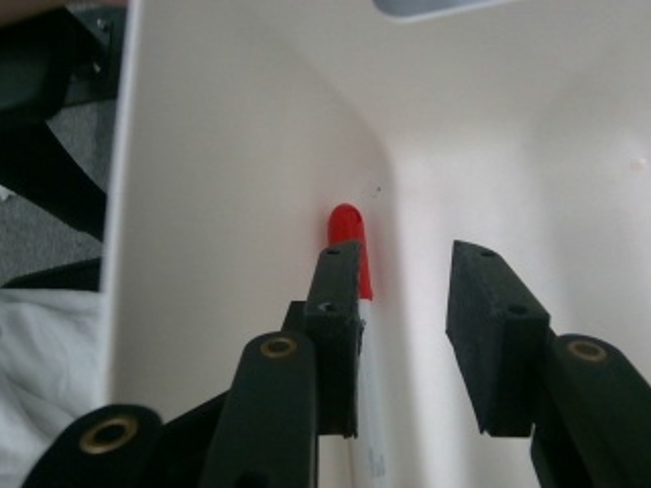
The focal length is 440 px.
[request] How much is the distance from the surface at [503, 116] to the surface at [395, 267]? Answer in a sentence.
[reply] The actual distance between the surface at [503, 116] and the surface at [395, 267] is close to 8.6 cm.
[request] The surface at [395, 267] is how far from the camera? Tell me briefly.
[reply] The scene depth at the surface at [395, 267] is 20.8 cm.
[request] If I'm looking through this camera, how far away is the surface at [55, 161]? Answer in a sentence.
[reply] Seen from the camera, the surface at [55, 161] lies at a depth of 38.4 cm.
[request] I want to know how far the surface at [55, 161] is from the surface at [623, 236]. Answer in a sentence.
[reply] The direct distance between the surface at [55, 161] and the surface at [623, 236] works out to 41.3 cm.
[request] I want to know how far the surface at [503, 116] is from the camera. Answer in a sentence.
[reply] In camera coordinates, the surface at [503, 116] has a depth of 19.9 cm.
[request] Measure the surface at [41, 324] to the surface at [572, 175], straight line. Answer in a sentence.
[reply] The distance of the surface at [41, 324] from the surface at [572, 175] is about 37.3 cm.
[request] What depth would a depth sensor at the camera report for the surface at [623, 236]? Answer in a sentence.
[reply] The estimated depth of the surface at [623, 236] from the camera is 18.8 cm.
